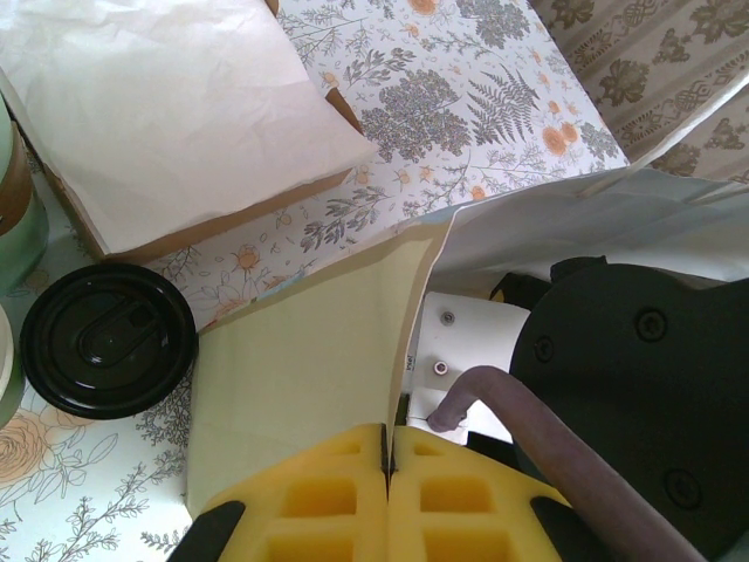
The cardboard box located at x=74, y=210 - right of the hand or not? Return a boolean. false
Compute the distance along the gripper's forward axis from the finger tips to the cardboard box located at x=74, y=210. 0.204 metres
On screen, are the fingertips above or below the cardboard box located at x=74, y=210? below
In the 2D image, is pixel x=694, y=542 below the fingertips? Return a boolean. true
